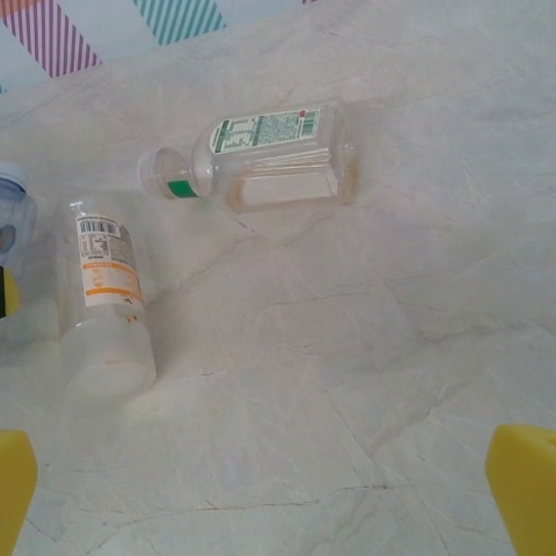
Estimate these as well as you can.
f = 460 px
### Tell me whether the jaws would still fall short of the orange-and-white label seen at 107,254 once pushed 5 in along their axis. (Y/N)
Y

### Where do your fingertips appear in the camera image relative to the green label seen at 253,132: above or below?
In the camera image, the fingertips are below the green label seen at 253,132.

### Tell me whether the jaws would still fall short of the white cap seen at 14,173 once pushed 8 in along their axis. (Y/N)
Y

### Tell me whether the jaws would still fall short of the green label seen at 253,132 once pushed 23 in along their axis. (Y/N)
N

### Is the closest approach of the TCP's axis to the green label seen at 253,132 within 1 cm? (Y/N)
N

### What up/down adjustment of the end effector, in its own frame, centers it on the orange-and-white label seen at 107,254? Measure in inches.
It's 2.0 in down in the gripper's frame.

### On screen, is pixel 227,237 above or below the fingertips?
In the shot, pixel 227,237 is above the fingertips.

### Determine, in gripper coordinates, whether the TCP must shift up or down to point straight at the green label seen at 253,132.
You'd move up.

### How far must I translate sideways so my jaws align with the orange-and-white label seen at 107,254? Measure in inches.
Roughly 4.1 in to the left.

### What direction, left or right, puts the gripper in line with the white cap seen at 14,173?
Left, I think.

